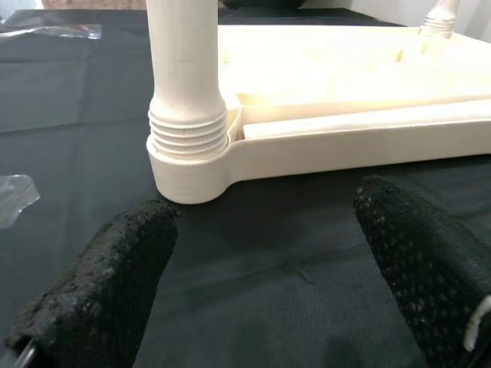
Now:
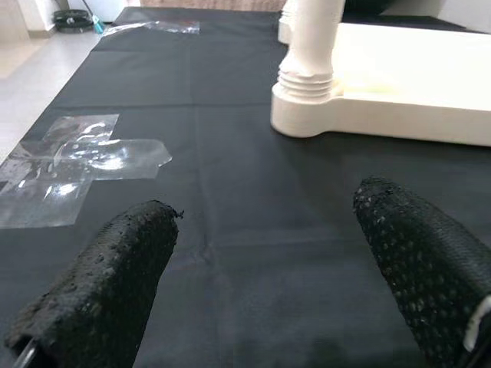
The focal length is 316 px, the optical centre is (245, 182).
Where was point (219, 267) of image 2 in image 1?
hidden
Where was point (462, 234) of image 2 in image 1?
on the gripper
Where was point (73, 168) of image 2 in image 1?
out of view
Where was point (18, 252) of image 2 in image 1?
out of view
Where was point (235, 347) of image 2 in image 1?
out of view
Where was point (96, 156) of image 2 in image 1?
out of view
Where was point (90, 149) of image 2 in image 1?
out of view
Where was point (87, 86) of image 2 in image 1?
out of view
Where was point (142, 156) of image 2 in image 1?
out of view
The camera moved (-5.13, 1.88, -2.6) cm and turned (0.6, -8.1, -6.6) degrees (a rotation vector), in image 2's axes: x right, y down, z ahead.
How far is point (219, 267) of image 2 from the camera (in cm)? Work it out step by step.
Same point in image 1: hidden, so can't triangulate
Depth by eye ≈ 18.6 cm
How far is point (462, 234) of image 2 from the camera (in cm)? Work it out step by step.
Same point in image 1: it moves with the camera, so can't triangulate
Depth by eye ≈ 6.6 cm
